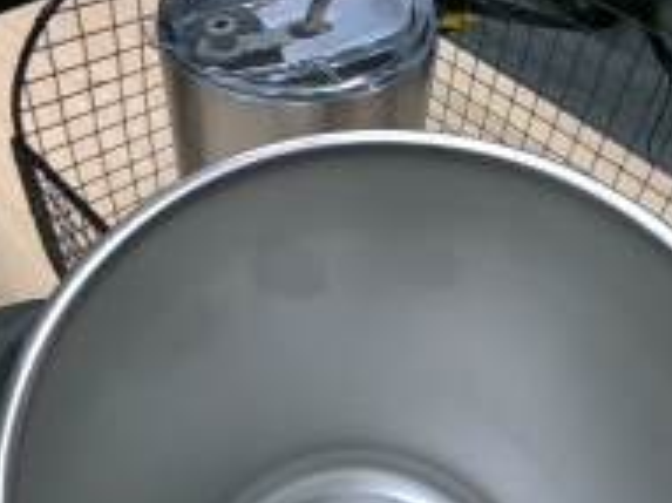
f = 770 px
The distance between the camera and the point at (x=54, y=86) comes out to 49.1 cm.
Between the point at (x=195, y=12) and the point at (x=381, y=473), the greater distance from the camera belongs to the point at (x=195, y=12).
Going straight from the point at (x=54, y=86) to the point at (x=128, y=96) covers 4.9 cm.
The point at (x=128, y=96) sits 48.7 cm from the camera.
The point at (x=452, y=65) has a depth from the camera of 50.2 cm.
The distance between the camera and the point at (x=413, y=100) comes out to 23.5 cm.
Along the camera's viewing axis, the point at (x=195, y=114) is 23.0 cm out.
